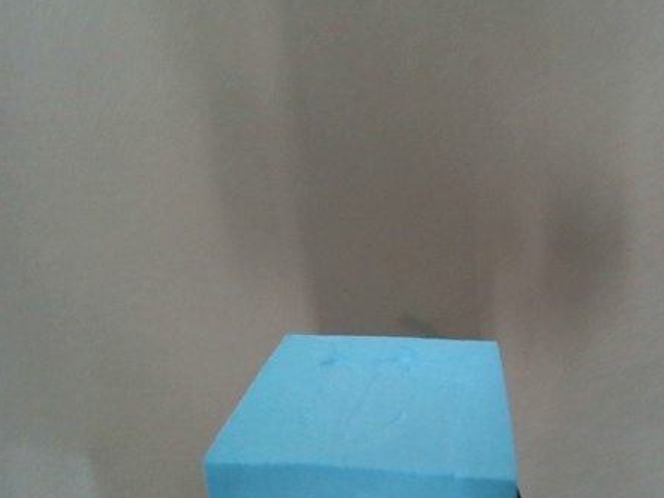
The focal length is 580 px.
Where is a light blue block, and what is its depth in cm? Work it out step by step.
Position in the image: (362, 488)
Edges: (210, 494), (515, 494)
Span in pixels = 515 - 210 = 305 px
Physical span: about 5.9 cm
Depth = focal length * physical span / span in pixels = 580 * 5.9 / 305 = 11.2 cm
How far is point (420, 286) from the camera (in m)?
0.212
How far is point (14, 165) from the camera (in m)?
0.257
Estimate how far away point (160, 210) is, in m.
0.239
